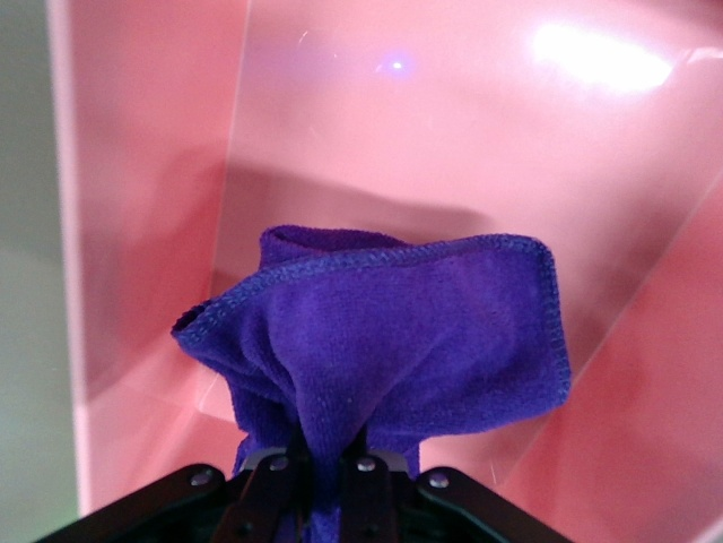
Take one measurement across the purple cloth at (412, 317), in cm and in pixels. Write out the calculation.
True size ≈ 13.1 cm
Edge pixels: (238, 421), (539, 242)
Apparent size = √((539 − 238)² + (421 − 242)²) = 350 px
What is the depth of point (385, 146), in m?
0.206
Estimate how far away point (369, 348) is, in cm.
13.3
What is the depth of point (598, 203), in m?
0.212
